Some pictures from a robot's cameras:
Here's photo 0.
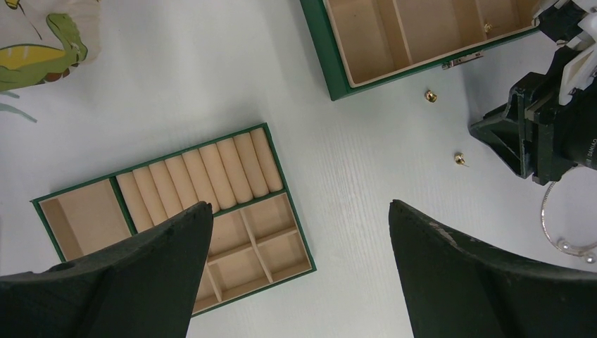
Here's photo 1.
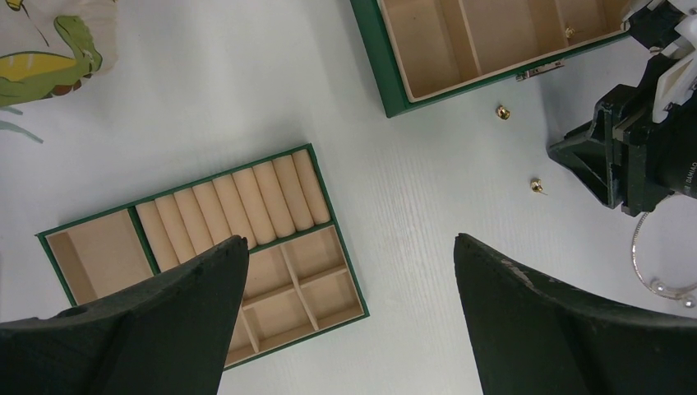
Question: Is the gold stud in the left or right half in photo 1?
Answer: Right

